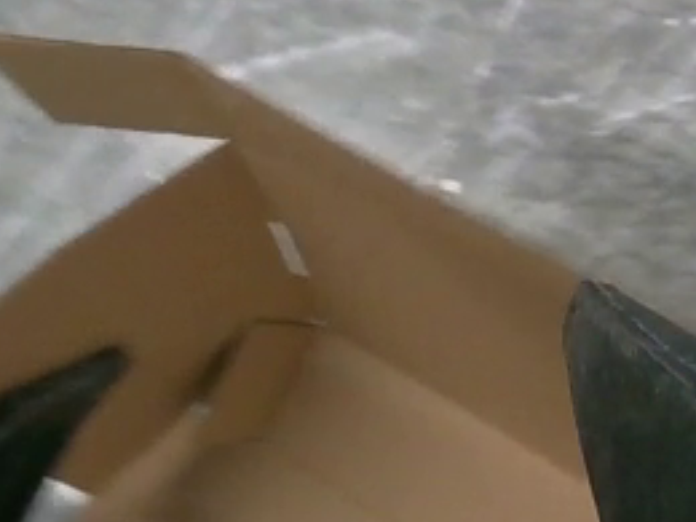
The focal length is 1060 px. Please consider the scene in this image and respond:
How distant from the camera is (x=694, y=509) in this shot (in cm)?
10.6

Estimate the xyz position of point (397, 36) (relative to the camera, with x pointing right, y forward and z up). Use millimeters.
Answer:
(23, 491, 106)

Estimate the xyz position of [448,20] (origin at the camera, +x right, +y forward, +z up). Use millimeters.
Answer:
(47, 487, 113)

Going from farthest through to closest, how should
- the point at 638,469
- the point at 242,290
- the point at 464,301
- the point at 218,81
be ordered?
the point at 242,290, the point at 464,301, the point at 218,81, the point at 638,469

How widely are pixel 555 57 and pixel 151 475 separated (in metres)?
0.260

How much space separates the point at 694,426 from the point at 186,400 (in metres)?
0.364

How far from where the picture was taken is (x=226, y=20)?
0.511 metres

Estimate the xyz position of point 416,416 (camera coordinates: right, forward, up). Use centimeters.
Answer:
(2.9, 46.0, -6.6)

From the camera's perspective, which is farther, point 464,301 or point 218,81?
point 464,301

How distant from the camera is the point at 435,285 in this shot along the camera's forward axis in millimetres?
324

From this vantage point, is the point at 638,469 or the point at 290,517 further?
the point at 290,517

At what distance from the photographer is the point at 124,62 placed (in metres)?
0.255

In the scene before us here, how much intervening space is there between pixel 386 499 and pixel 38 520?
0.162m

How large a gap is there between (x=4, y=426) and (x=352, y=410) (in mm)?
175

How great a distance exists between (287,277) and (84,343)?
9.2 cm

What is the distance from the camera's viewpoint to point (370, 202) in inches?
11.19

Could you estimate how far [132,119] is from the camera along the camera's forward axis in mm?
287

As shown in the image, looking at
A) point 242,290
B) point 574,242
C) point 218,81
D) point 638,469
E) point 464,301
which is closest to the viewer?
point 638,469

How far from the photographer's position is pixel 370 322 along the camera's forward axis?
1.375 ft

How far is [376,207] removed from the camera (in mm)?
286

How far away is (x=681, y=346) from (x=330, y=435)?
357 millimetres

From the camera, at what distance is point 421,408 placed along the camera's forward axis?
46.0 cm

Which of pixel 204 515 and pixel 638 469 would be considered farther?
pixel 204 515
